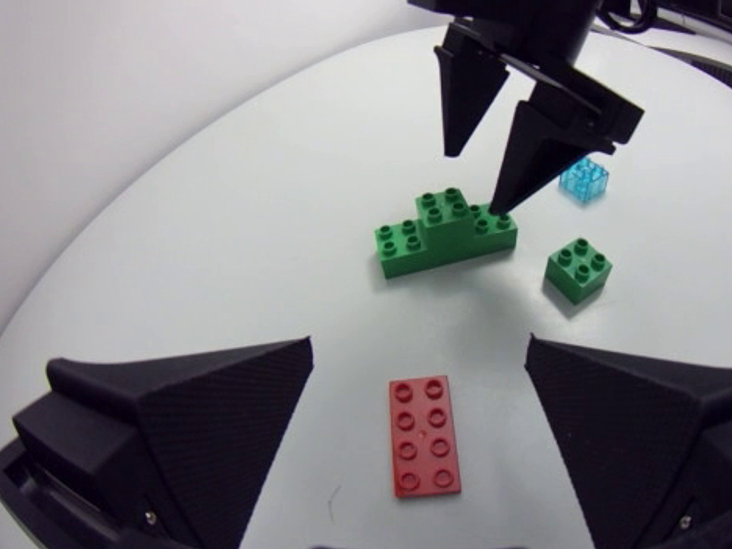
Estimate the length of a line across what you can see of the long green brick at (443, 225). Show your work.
Real size ≈ 4.7 cm
Opposite edges: (436, 194), (452, 262)
Size in the image = √((452 − 436)² + (262 − 194)²) = 70 px
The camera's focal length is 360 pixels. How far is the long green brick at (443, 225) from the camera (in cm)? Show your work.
Distance from the camera = focal length × real size / size in the image = 360 × 4.7 / 70 = 24.2 cm
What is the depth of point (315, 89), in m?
0.532
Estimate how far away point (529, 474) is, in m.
0.146
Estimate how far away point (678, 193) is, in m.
0.271
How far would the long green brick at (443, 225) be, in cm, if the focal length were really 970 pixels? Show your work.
Distance from the camera = focal length × real size / size in the image = 970 × 4.7 / 70 = 65.1 cm
